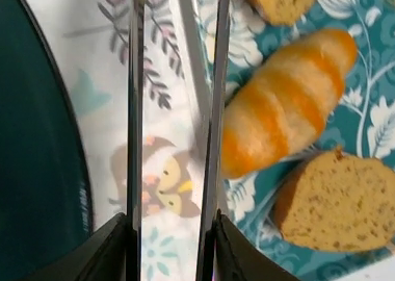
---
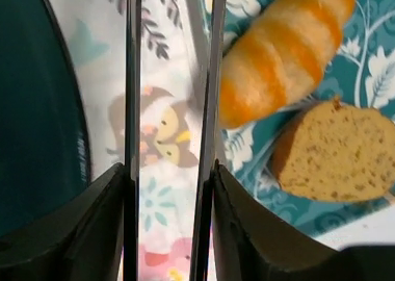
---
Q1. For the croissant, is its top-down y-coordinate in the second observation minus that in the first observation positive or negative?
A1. negative

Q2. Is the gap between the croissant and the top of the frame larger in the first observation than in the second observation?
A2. yes

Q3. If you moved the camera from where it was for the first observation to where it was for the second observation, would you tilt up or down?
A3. down

